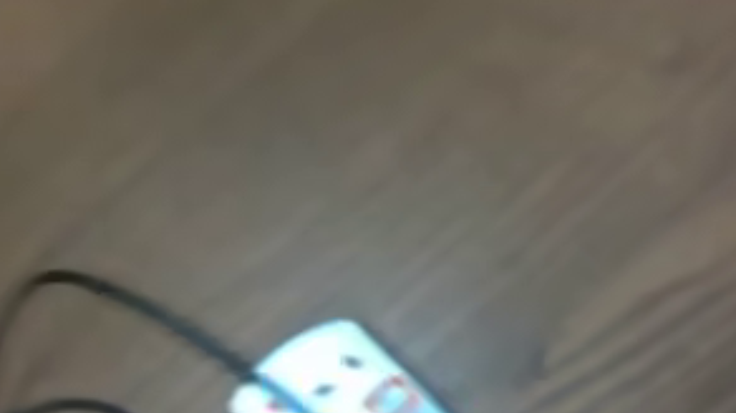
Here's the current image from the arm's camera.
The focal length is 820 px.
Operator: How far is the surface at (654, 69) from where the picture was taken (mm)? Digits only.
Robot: 390
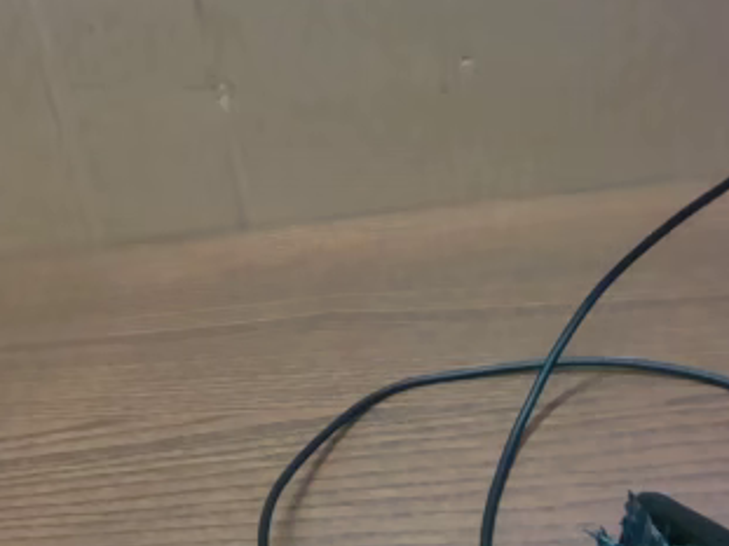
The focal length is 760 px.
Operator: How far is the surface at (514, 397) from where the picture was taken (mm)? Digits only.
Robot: 408
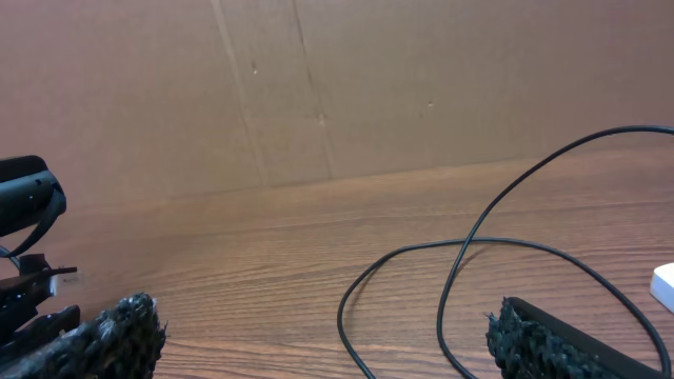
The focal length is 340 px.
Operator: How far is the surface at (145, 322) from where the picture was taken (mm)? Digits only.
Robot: 85
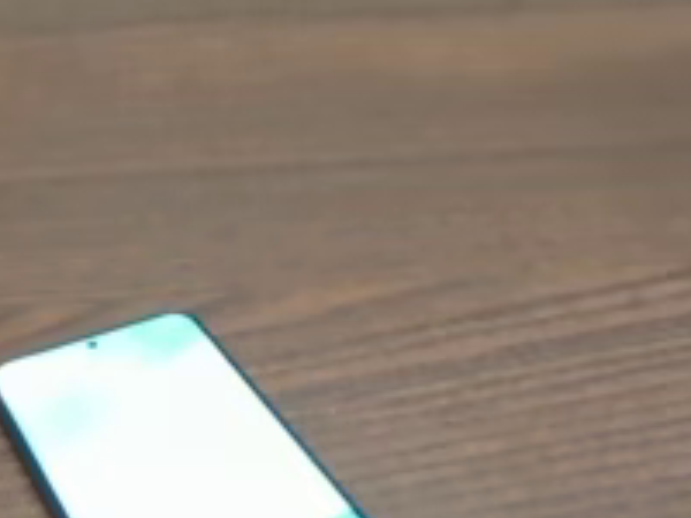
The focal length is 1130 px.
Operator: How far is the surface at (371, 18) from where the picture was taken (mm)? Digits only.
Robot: 629
